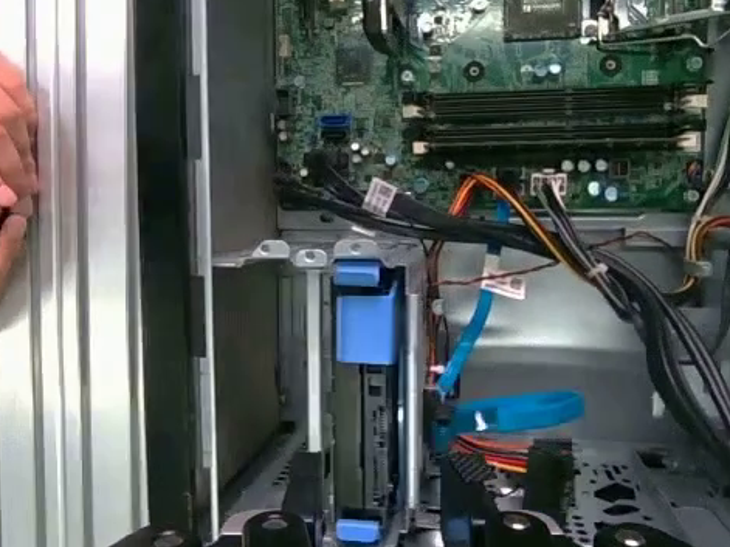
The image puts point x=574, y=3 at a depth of 13.4 in.
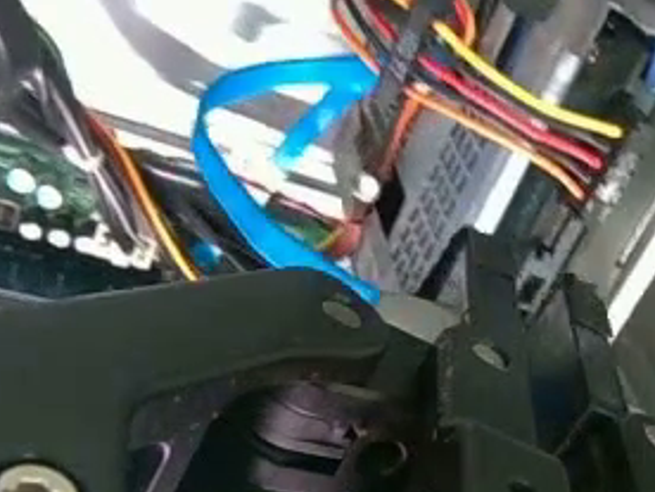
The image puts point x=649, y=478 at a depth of 4.3 in.
